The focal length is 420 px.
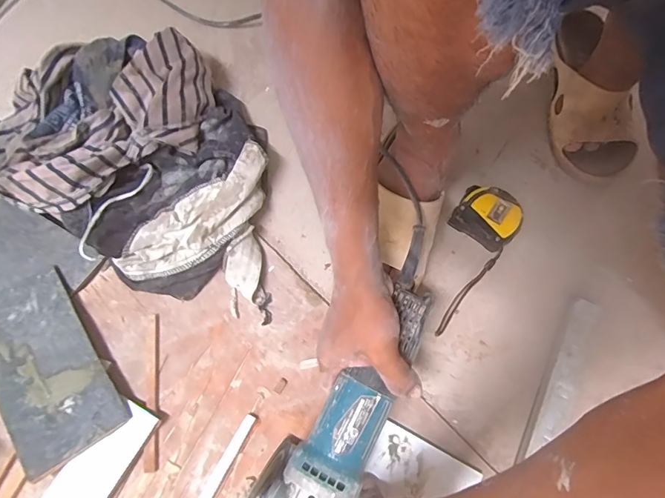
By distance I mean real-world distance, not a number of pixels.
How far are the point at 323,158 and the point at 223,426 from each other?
0.301 m

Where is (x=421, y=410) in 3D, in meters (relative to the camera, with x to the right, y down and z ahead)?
(0.098, 0.177, 0.455)

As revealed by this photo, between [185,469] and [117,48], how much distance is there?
498 mm

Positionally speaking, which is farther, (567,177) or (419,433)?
(567,177)

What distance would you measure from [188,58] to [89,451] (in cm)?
45.1

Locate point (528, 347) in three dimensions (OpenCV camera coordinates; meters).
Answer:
(0.229, 0.116, 0.474)

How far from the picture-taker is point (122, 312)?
19.56 inches

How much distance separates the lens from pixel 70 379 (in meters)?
0.449

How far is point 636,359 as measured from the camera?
46.0 centimetres

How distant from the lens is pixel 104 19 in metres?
0.662

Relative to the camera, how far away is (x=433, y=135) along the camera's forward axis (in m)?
0.398

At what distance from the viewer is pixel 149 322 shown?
0.486 m

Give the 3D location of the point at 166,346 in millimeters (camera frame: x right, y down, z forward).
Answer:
(-180, 107, 481)

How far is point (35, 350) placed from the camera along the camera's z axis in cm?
46.1

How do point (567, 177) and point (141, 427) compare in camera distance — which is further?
point (567, 177)

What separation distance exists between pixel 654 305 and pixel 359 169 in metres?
0.419

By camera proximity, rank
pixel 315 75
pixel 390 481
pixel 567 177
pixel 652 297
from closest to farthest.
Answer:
pixel 315 75 < pixel 390 481 < pixel 652 297 < pixel 567 177

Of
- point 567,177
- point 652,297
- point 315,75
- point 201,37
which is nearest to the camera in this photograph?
point 315,75

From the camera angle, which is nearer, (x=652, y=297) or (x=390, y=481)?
(x=390, y=481)

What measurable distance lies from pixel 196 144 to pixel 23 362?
299mm

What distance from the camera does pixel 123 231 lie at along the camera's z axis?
0.484 m

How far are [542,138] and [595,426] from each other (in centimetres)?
47.1

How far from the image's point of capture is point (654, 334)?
47.0 centimetres
